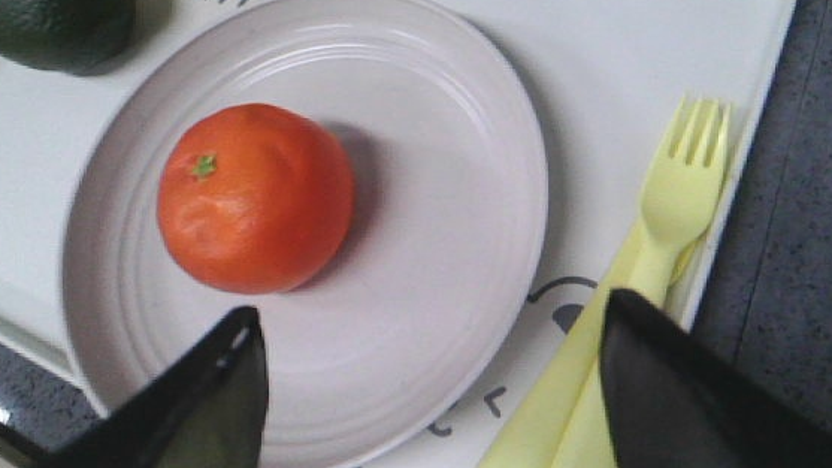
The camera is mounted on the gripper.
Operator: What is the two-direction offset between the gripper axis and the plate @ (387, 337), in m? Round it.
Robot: 0.02 left and 0.08 down
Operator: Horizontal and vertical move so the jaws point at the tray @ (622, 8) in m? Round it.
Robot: 0.08 right and 0.02 up
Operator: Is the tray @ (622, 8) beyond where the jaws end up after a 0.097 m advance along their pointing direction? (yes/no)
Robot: yes
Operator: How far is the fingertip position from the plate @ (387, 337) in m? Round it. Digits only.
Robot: 0.15
